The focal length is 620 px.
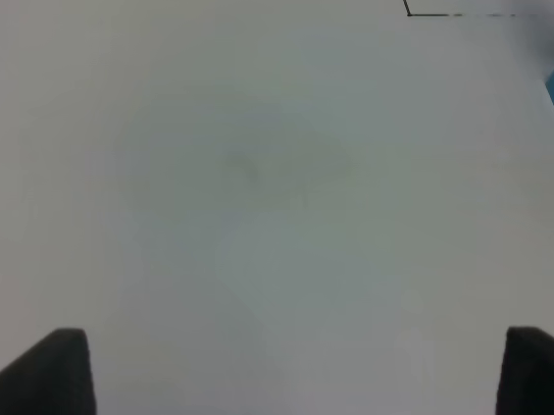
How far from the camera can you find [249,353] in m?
0.341

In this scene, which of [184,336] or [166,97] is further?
[166,97]

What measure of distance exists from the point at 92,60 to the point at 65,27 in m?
0.043

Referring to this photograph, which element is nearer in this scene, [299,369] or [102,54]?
[299,369]

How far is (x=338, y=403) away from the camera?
12.96 inches

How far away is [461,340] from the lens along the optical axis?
0.372ft

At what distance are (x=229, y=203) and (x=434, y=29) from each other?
0.250 m

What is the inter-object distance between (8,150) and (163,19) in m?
0.165

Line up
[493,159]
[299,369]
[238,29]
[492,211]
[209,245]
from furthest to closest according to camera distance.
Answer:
[238,29], [493,159], [492,211], [209,245], [299,369]

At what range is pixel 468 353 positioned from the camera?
109 mm

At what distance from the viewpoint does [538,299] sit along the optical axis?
1.237 ft

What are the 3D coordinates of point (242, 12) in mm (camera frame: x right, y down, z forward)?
(-28, -160, 508)

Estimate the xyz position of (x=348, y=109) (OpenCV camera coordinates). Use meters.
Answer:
(0.053, -0.072, 0.455)

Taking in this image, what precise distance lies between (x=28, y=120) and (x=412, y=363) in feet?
0.962

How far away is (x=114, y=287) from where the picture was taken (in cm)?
35.7

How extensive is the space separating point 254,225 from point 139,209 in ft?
0.238

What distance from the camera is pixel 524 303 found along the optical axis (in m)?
0.374

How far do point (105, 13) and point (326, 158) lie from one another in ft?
0.713

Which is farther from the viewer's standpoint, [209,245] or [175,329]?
[209,245]

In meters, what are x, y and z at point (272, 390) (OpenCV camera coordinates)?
(-0.002, 0.097, 0.330)

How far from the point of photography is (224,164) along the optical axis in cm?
41.5

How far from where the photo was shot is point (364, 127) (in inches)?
17.56

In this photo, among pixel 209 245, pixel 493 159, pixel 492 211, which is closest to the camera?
pixel 209 245
